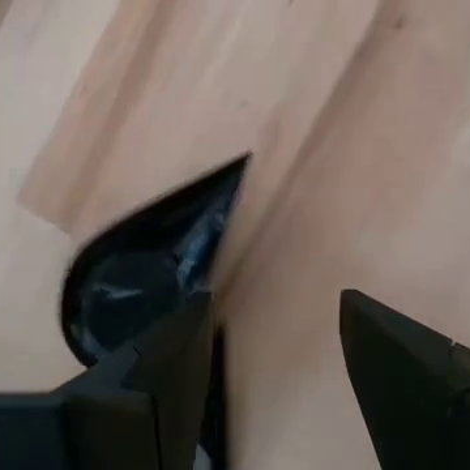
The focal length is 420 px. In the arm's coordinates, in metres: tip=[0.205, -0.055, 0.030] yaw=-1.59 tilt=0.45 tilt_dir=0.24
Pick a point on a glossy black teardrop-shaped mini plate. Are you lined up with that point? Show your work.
Glossy black teardrop-shaped mini plate: at (140, 268)
Going straight down, the gripper lands at: (284, 303)
Error right in the image ~ -0.051 m
Error up in the image ~ 0.012 m
Image right, in the arm's axes = (cos(yaw), sin(yaw)) = (cos(-1.59), sin(-1.59)) = (-0.019, -1.000)
Image up, in the arm's axes = (-sin(yaw), cos(yaw)) = (1.000, -0.019)
Move = error right * image right + error up * image up = -0.051 * (-0.019, -1.000) + 0.012 * (1.000, -0.019) = (0.013, 0.051) m
New position = tip + move = (0.205, -0.055) + (0.013, 0.051) = (0.218, -0.004) m
Length of the move = sqrt(0.013**2 + 0.051**2) = 0.053 m
Lined up (within 0.02 m)? 0.053 >= 0.02, so no
